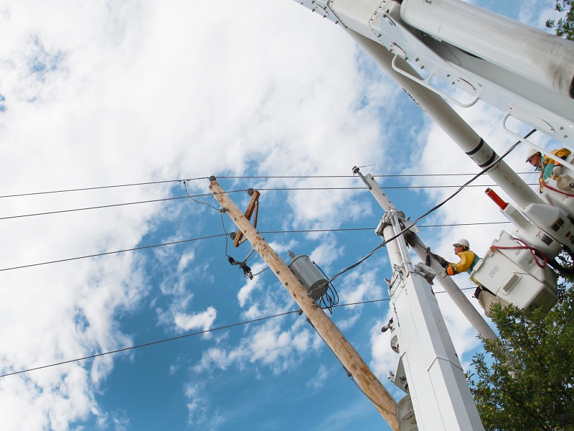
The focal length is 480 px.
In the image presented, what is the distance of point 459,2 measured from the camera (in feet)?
10.1

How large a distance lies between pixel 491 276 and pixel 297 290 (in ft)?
9.58

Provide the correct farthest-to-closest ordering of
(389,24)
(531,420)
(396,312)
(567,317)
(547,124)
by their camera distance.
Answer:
(567,317)
(531,420)
(396,312)
(389,24)
(547,124)

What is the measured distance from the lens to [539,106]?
2.82 meters

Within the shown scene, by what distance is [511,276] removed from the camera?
270 inches

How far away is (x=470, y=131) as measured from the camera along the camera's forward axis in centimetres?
589

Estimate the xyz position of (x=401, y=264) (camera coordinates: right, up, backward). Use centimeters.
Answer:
(124, -53, -519)

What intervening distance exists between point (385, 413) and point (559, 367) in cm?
215

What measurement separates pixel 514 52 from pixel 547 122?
0.51m

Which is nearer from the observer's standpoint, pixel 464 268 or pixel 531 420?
pixel 531 420

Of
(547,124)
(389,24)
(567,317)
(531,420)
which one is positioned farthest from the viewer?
(567,317)

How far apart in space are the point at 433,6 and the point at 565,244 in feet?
17.3

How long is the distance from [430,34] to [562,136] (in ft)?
3.71

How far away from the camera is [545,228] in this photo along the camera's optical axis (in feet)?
22.7

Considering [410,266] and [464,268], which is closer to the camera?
[410,266]

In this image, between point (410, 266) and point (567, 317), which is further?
point (567, 317)

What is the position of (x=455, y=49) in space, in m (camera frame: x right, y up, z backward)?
(1.24, 1.21, -3.50)

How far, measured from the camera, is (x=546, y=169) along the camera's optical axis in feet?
27.5

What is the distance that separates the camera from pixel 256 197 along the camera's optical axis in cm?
990

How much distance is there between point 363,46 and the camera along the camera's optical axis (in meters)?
5.36

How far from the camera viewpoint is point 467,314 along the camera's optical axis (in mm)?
7230

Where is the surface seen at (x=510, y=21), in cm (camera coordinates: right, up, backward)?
(128, 111, -275)

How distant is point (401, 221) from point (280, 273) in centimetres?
225
